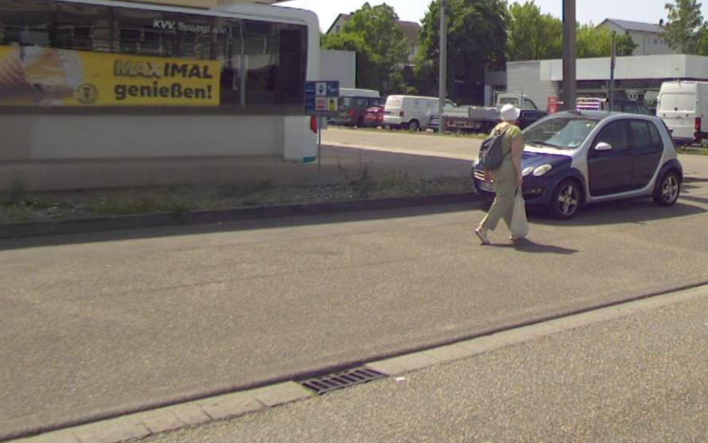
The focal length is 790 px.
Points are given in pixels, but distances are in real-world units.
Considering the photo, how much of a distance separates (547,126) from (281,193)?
167 inches

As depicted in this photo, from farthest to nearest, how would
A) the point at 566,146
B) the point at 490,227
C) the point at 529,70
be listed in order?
the point at 529,70 → the point at 566,146 → the point at 490,227

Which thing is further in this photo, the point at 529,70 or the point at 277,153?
the point at 529,70

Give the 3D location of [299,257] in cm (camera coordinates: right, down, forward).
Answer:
(-52, 34, 822)

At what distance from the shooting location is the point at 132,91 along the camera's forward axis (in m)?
11.3

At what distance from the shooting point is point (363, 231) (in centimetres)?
974

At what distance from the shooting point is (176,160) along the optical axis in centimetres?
1322

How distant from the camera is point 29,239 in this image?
29.3 ft

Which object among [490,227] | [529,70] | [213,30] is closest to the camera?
[490,227]

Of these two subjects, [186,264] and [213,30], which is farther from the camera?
[213,30]

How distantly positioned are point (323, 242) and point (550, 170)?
11.4 ft

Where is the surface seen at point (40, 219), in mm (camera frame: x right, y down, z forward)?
(-3396, -56, 9452)

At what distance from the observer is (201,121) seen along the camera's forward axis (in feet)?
38.5

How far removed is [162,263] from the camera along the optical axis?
26.0ft

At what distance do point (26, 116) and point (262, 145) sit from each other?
141 inches

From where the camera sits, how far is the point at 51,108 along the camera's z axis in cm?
1066

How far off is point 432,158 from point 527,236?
36.8ft

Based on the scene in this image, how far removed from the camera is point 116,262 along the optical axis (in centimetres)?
790

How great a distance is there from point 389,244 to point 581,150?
3.63 m

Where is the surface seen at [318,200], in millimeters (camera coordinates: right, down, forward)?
(-466, -286, 11196)

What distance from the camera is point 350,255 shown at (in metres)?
8.33

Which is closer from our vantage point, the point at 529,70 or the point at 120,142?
the point at 120,142

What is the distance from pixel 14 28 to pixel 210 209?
4303 mm
